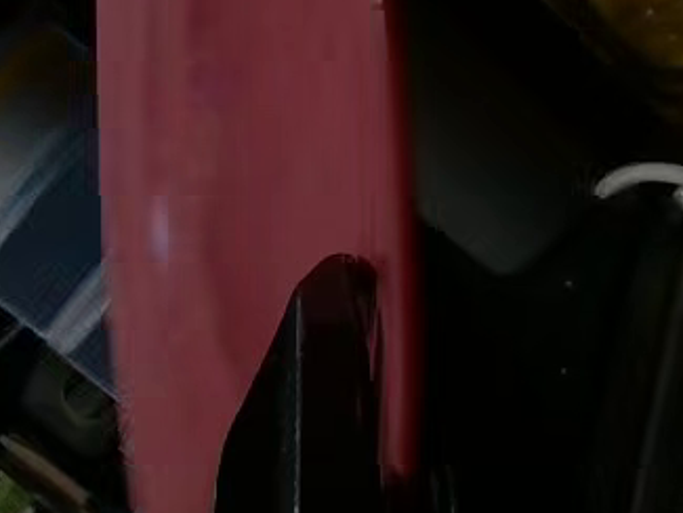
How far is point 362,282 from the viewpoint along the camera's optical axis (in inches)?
3.51

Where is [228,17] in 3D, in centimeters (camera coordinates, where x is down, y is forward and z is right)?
(-4.8, 16.5, -2.3)

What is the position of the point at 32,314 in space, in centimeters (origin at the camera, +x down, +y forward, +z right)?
(4.7, 69.8, -25.6)

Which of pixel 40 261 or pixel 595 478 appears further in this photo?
pixel 40 261

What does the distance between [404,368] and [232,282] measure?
10.2 centimetres

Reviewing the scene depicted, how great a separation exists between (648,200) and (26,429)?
67.5cm

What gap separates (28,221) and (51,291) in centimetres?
6.1

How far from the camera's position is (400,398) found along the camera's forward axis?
7.7 cm

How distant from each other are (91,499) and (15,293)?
0.317 metres

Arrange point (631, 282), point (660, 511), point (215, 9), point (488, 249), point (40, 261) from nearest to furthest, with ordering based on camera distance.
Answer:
point (215, 9) < point (660, 511) < point (631, 282) < point (488, 249) < point (40, 261)

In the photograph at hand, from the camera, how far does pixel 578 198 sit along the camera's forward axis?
1.731 ft

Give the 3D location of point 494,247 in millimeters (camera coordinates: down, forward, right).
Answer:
(-7, 551, 97)

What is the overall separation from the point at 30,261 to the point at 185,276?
0.513 m

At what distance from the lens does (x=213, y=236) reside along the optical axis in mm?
189

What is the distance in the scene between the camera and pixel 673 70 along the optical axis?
0.490m

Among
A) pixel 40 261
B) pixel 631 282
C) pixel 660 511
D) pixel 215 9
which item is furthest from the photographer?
pixel 40 261

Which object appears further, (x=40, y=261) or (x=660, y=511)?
(x=40, y=261)

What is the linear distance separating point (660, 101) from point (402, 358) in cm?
48.1

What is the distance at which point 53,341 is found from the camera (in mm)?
708

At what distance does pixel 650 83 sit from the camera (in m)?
0.506

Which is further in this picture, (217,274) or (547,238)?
(547,238)

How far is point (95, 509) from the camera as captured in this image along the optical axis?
3.002 feet

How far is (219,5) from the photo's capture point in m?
0.166
